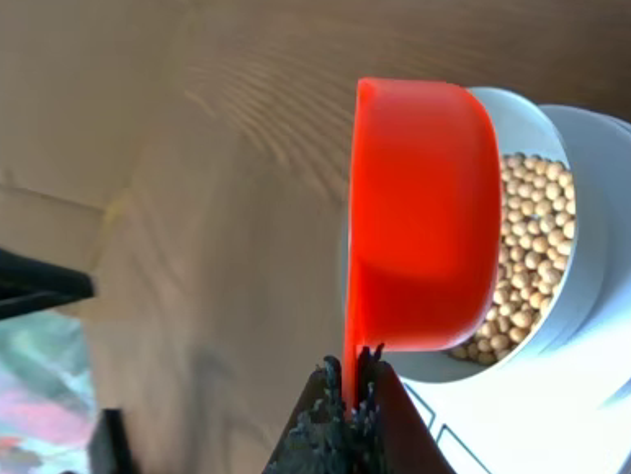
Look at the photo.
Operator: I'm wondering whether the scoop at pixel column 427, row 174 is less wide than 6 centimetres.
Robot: yes
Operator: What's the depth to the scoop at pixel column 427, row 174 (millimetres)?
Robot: 99
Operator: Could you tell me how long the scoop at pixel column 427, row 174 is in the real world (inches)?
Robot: 2.2
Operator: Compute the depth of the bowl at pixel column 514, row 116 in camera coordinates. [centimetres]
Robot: 20.5
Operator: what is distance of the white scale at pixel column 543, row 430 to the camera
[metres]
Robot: 0.217
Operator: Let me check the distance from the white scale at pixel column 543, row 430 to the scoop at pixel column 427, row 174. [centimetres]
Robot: 16.7
